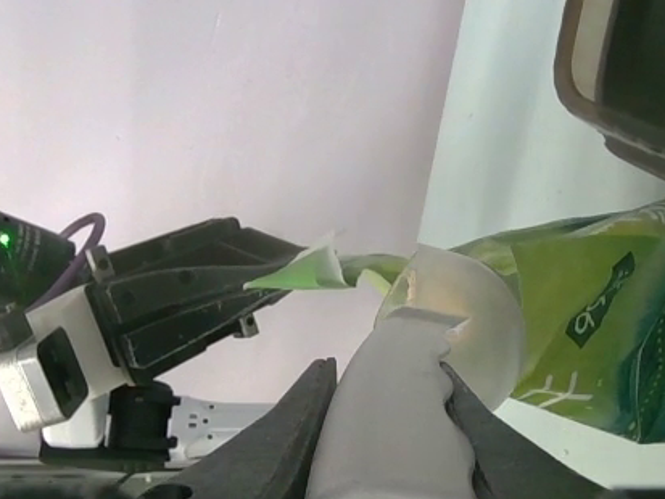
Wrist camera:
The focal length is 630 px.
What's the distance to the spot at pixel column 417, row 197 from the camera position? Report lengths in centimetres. 101.6 centimetres or so.
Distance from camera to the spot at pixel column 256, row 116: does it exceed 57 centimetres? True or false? true
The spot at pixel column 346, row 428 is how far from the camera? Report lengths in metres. Close to 0.099 metres.
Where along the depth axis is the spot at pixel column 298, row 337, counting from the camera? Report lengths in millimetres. It's 1056 millimetres away.
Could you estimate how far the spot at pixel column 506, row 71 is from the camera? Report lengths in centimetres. Maybe 74.8 centimetres.
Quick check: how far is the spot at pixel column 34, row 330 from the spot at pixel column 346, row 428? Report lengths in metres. Estimated: 0.271 metres.
